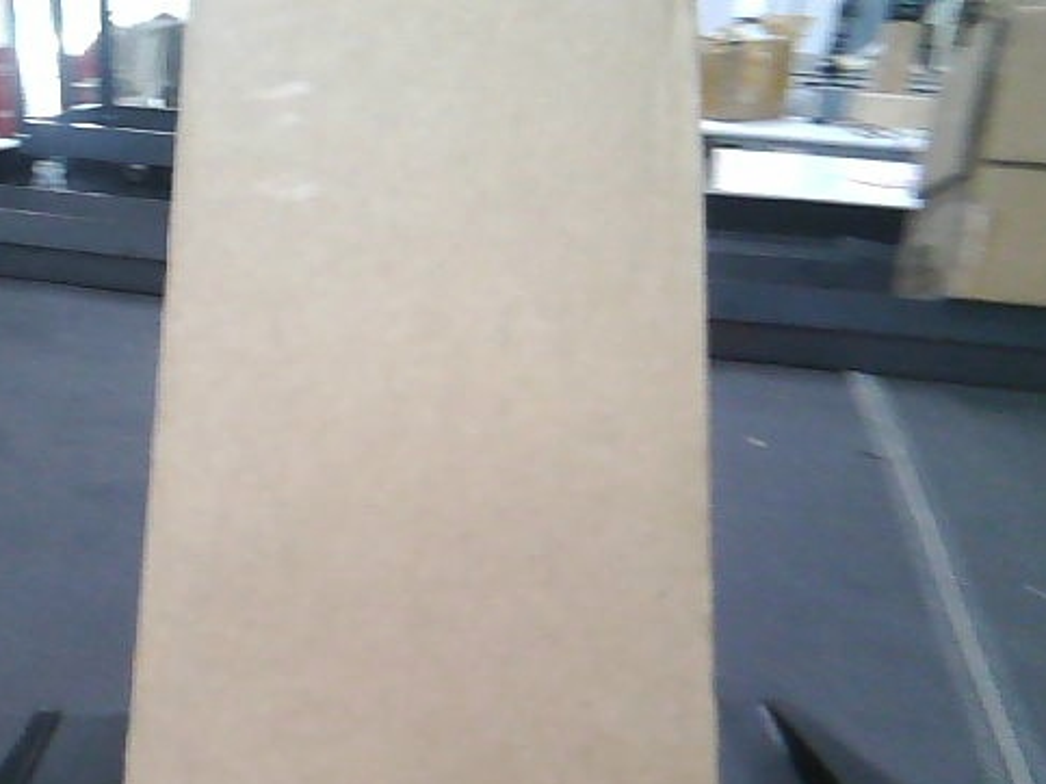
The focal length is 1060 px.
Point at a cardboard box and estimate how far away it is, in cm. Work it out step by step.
Location: (429, 544)
Endpoints: (148, 519), (709, 519)
Size in the image = 709 - 148 = 561 px
Actual size: about 4.5 cm
Distance = focal length * actual size / size in the image = 1060 * 4.5 / 561 = 8.5 cm
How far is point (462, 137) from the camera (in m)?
0.090
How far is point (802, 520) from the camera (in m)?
0.791
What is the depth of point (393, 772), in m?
0.082
